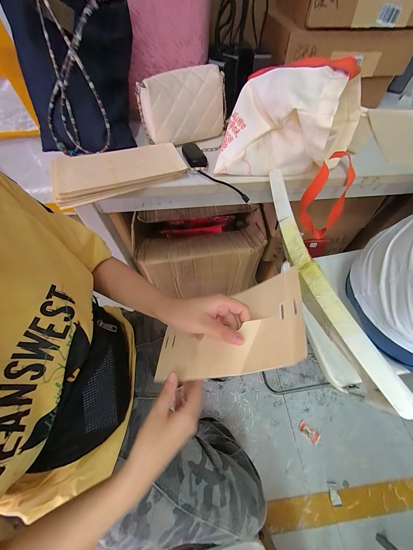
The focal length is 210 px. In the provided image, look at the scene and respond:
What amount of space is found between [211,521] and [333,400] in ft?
2.40

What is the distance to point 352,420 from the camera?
32.34 inches

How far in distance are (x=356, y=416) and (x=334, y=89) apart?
107.4 centimetres

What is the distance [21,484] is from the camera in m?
0.28

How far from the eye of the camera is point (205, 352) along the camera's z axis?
301 mm

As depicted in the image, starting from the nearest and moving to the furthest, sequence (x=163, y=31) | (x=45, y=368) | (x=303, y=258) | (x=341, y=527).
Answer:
(x=45, y=368)
(x=303, y=258)
(x=163, y=31)
(x=341, y=527)

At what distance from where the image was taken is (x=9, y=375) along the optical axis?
21.3cm

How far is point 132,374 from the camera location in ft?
1.27

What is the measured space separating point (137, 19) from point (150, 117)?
0.569 feet

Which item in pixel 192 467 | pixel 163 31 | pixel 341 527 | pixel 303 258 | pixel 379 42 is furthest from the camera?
pixel 341 527

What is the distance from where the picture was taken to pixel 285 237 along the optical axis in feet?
1.21

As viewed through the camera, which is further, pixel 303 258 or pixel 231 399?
pixel 231 399

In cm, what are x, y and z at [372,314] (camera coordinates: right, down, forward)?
(41.3, 9.7, 51.4)

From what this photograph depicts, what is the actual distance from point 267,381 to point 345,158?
841 mm

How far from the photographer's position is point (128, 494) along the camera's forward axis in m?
0.23

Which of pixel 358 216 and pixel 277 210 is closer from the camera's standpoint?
pixel 277 210

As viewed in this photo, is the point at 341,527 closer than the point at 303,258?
No

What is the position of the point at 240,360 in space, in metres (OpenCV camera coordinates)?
(0.042, 0.106, 0.258)

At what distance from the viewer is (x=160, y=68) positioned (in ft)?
1.61

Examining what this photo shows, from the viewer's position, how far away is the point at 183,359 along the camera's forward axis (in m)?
0.33

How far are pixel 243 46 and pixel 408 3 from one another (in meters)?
0.38

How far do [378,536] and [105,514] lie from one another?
0.98 m

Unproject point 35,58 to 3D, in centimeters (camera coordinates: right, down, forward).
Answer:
(-32.8, -41.6, 39.7)
